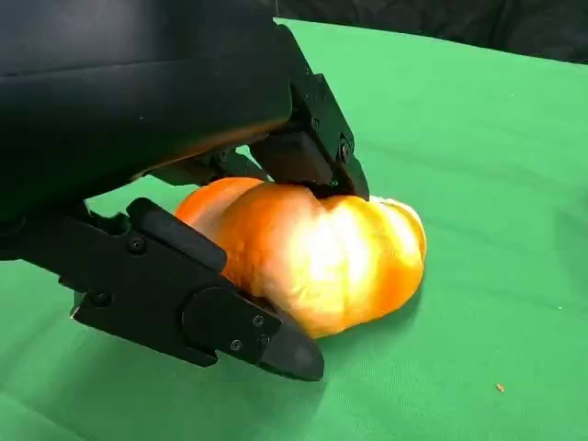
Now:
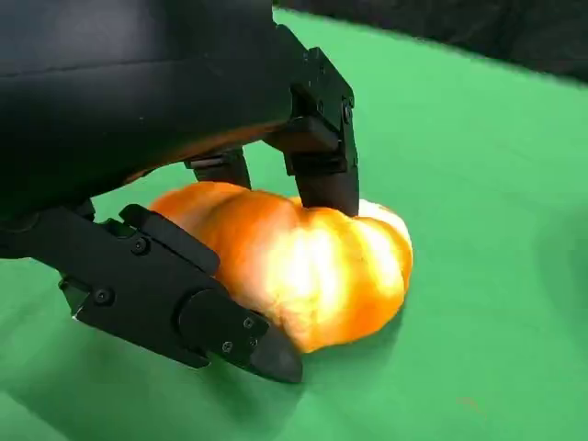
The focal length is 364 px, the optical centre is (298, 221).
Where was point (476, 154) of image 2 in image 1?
[479, 142]
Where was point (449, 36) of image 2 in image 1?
[444, 30]
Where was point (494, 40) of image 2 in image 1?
[490, 31]
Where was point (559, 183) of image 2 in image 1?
[565, 164]
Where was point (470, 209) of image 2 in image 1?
[477, 197]
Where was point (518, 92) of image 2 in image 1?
[517, 78]
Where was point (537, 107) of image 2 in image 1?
[537, 92]
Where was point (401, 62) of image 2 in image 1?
[396, 57]
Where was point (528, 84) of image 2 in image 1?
[527, 70]
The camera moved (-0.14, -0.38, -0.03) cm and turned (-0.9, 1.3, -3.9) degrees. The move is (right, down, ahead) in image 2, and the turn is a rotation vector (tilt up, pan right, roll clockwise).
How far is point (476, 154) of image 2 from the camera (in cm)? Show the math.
Match in image 1: (479, 142)
Lens distortion: small
Corrected for the turn = (479, 142) rotated by (0.9, -1.3, 3.9) degrees = (474, 149)
Parallax in y = 149 − 154 = -5 px, too small to triangulate
Depth ≈ 26.3 cm
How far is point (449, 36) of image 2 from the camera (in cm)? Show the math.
Match in image 1: (444, 30)
Lens distortion: small
Corrected for the turn = (444, 30) rotated by (0.9, -1.3, 3.9) degrees = (448, 35)
Parallax in x = 448 − 449 = -1 px, too small to triangulate
Depth ≈ 89.7 cm
